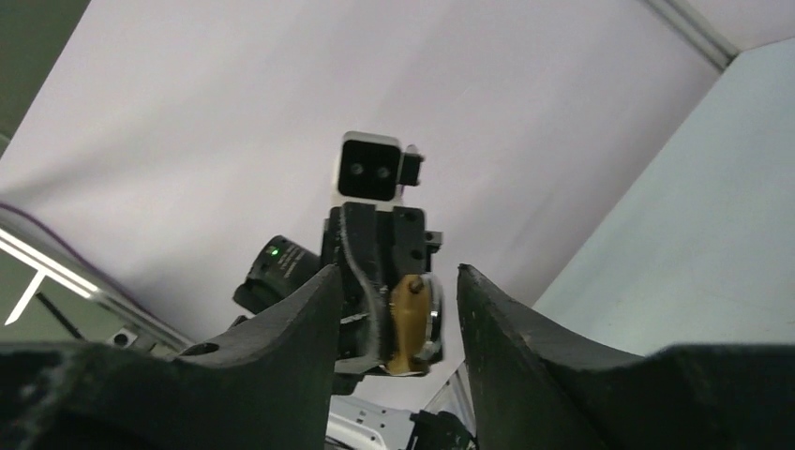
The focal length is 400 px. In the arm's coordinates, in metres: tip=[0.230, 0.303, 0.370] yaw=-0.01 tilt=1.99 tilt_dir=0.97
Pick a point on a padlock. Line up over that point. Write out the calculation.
Padlock: at (409, 322)
Where the gripper would land: (418, 287)
Offset right in the picture ~ -0.012 m
Offset up in the picture ~ -0.004 m
Picture right, in the arm's axes = (cos(yaw), sin(yaw)) = (cos(-0.01), sin(-0.01)) = (1.000, -0.010)
Picture up, in the arm's axes = (-sin(yaw), cos(yaw)) = (0.010, 1.000)
Move = offset right * picture right + offset up * picture up = -0.012 * (1.000, -0.010) + (-0.004) * (0.010, 1.000) = (-0.012, -0.004) m
Target = tip + move = (0.230, 0.303) + (-0.012, -0.004) = (0.218, 0.299) m
Length of the move = sqrt((-0.012)**2 + (-0.004)**2) = 0.013 m
Lined up before moving (within 0.02 m)? 0.013 < 0.02, so yes
